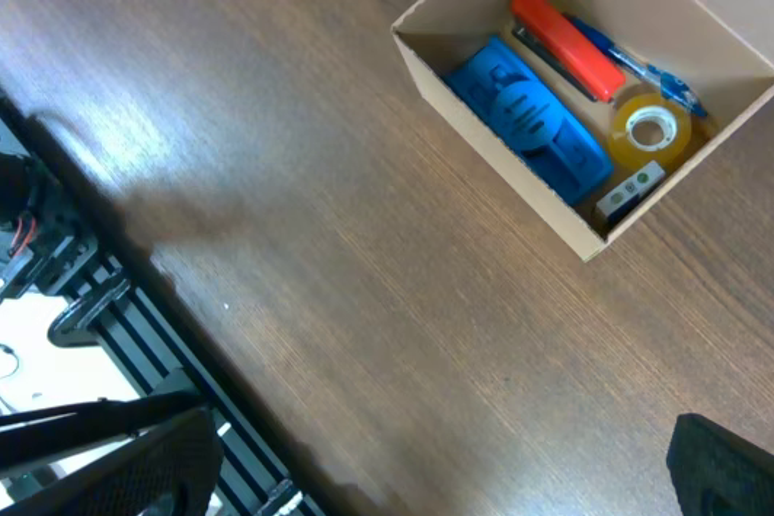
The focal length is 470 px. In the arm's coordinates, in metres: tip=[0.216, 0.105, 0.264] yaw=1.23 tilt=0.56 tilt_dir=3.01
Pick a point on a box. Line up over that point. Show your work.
Box: at (739, 45)
Where the gripper would land: (494, 345)
Error right in the picture ≈ 0.143 m
Error up in the picture ≈ 0.177 m
Picture right, in the arm's axes = (cos(yaw), sin(yaw)) = (cos(1.23), sin(1.23)) = (0.334, 0.942)
Picture up, in the arm's axes = (-sin(yaw), cos(yaw)) = (-0.942, 0.334)
Move = error right · picture right + error up · picture up = 0.143 · (0.334, 0.942) + 0.177 · (-0.942, 0.334) = (-0.119, 0.194) m
New position = tip + move = (0.216, 0.105) + (-0.119, 0.194) = (0.097, 0.299) m
Distance to move = √((-0.119)² + 0.194²) = 0.228 m
Lined up to begin with (within 0.02 m)? 0.228 ≥ 0.02, so no
